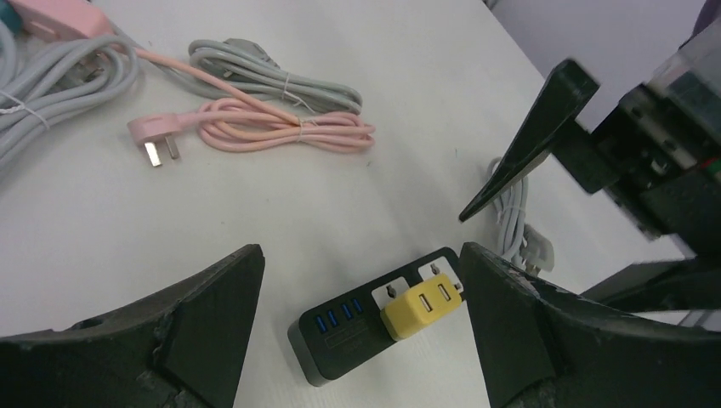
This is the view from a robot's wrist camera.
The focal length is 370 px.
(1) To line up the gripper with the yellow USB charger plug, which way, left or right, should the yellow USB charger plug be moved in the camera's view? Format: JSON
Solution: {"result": "left"}
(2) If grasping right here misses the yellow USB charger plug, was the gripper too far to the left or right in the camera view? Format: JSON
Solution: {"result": "left"}
